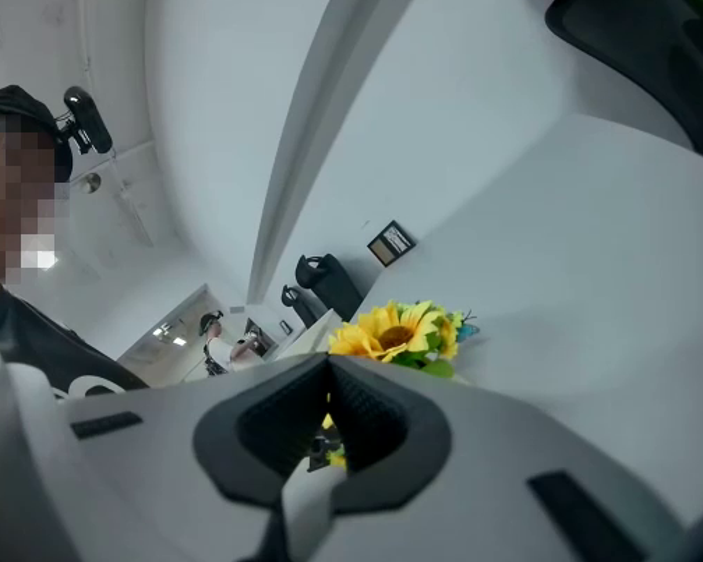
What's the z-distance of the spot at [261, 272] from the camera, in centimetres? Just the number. 195.2
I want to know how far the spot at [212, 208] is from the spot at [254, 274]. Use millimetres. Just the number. 705
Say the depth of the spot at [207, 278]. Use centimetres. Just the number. 249.2
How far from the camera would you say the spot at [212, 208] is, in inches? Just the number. 54.2
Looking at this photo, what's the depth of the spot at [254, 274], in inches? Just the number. 72.9
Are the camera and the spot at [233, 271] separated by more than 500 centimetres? No.
